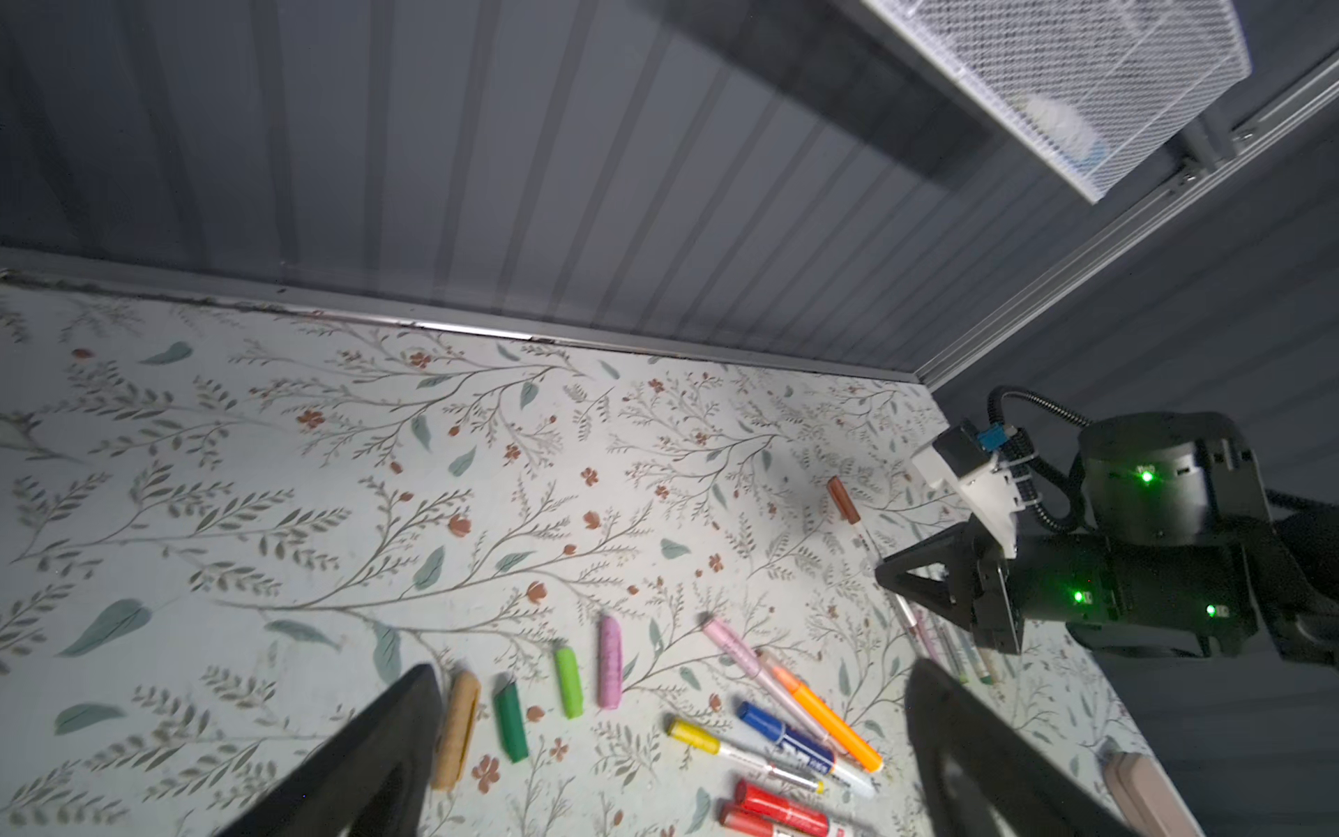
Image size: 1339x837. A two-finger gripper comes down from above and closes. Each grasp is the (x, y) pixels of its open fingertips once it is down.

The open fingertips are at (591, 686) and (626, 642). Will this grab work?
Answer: No

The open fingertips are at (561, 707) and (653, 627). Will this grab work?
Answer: No

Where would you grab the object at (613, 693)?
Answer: [[584, 662], [634, 665]]

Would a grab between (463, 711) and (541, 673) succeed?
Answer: No

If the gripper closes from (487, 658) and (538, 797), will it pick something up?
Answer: Yes

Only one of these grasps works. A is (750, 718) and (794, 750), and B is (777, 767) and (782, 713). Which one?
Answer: B

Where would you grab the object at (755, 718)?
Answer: [[798, 781], [803, 726]]

